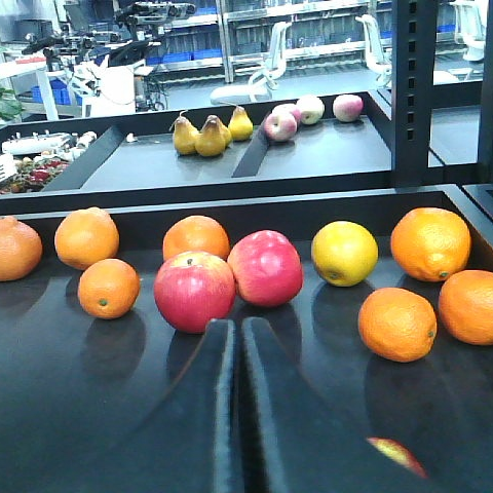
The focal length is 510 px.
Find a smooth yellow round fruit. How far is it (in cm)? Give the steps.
Position in the image: (345, 253)
Opposite edges: (311, 254), (378, 254)
Size in the image = 378 - 311 = 67 px
True size ~ 8.3 cm
Depth = focal length * true size / size in the image = 510 * 8.3 / 67 = 63.2 cm
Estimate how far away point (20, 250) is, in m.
0.77
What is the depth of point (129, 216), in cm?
82.2
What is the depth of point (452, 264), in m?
0.62
